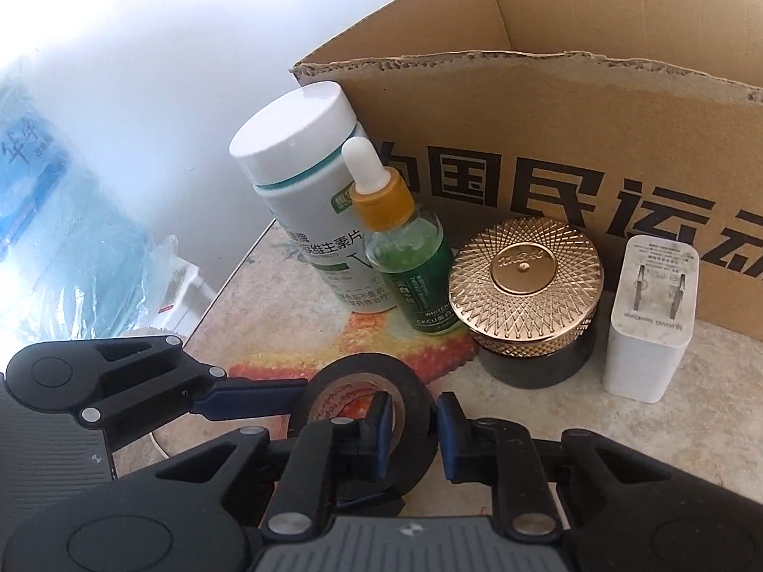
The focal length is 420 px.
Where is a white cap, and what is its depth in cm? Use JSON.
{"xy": [309, 122], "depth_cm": 13.2}
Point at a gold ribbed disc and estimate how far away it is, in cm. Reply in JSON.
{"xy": [528, 280], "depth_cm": 14.0}
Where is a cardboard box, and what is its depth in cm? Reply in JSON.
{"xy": [651, 134], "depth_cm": 9.9}
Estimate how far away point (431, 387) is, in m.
0.180
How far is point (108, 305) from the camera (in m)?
0.417
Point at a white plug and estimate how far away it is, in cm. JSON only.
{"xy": [654, 305], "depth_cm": 11.5}
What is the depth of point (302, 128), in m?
0.132
